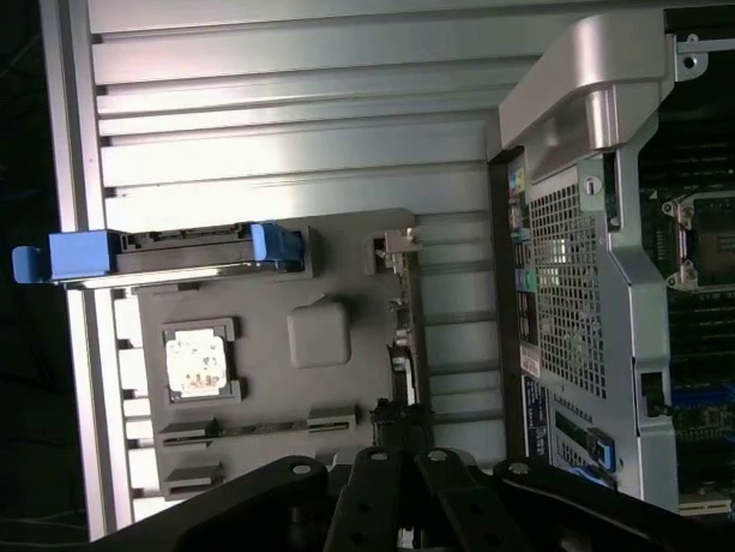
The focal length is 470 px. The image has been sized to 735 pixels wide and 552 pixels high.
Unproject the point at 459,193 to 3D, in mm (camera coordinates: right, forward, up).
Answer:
(72, 370, 64)

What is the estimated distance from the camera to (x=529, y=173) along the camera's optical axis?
1.031 feet

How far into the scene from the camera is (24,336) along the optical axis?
46.89 inches

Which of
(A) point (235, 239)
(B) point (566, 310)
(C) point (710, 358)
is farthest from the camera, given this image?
(C) point (710, 358)

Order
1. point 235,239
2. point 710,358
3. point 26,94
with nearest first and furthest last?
point 235,239 → point 710,358 → point 26,94

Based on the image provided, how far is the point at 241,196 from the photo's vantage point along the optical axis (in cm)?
37.1

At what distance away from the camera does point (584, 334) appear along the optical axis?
0.250 metres

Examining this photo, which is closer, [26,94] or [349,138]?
[349,138]

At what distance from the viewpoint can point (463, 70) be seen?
0.368m

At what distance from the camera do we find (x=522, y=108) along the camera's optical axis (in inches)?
10.89

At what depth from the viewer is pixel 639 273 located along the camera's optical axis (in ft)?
0.682

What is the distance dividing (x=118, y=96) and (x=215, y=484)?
309mm

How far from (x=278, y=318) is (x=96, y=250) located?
6.70 inches

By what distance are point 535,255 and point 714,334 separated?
0.169 metres

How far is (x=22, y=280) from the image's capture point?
0.668 ft

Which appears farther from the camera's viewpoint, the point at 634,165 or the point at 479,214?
the point at 479,214

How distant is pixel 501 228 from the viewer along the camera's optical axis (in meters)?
0.355

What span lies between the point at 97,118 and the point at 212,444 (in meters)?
0.273

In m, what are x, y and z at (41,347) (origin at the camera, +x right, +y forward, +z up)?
(-0.827, 1.191, -0.181)

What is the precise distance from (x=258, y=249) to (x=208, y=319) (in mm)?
170

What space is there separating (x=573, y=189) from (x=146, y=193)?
31.0 centimetres

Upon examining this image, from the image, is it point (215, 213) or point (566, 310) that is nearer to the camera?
point (566, 310)

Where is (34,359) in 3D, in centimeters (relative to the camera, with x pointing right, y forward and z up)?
(-84.7, 119.1, -21.2)
